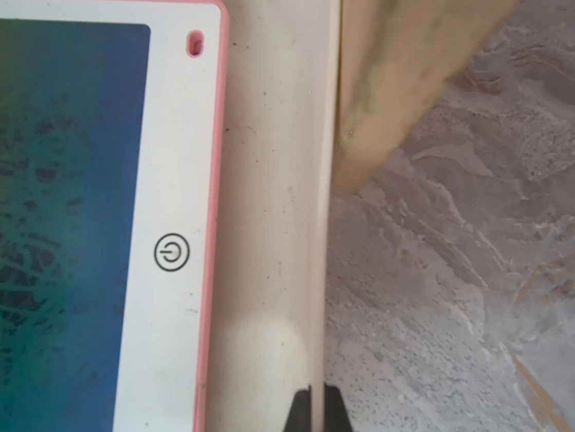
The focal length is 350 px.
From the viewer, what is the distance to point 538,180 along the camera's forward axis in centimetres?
15.2

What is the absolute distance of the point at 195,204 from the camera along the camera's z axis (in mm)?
119

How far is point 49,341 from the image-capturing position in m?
0.121

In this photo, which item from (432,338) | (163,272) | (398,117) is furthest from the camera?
(432,338)

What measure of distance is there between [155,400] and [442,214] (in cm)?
13.3

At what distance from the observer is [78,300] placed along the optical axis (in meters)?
0.121

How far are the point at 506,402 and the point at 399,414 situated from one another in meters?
0.047

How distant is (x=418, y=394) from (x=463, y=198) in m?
0.084

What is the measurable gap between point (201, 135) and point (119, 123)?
2.9cm

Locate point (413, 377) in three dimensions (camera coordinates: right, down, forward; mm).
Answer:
(56, 66, 148)

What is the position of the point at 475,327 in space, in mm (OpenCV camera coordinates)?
(84, 46, 148)

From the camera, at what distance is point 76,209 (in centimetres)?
12.4

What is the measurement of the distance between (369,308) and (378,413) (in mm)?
42

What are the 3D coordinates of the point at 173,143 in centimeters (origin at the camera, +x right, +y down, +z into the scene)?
(-3.9, -2.3, 12.1)

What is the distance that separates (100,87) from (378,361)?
0.148 meters

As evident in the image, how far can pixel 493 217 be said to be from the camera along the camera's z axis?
15.2cm

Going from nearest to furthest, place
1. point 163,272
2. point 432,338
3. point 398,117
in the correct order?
1. point 398,117
2. point 163,272
3. point 432,338

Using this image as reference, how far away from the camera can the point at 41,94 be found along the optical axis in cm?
12.6

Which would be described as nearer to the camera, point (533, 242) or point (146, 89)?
point (146, 89)

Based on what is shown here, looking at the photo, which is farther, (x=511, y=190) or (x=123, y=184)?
(x=511, y=190)

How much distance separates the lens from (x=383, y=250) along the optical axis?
15.4 centimetres

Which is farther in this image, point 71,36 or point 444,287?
point 444,287

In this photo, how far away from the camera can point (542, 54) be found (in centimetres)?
15.8
